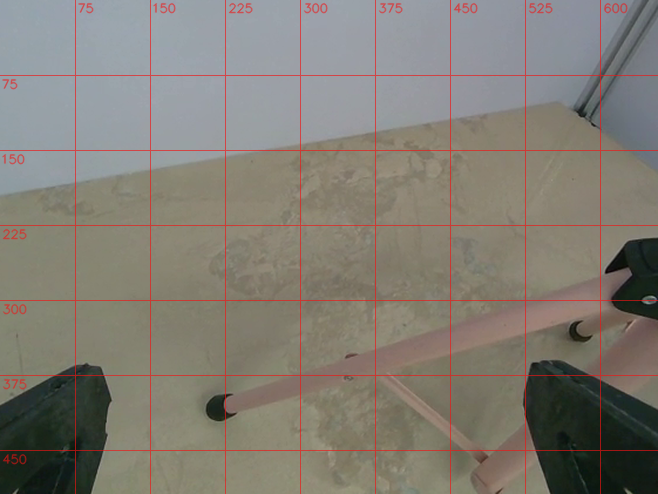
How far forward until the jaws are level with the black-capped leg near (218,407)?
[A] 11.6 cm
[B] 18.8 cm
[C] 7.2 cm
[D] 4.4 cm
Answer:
[B]
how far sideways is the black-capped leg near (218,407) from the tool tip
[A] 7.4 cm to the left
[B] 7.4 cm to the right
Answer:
[A]
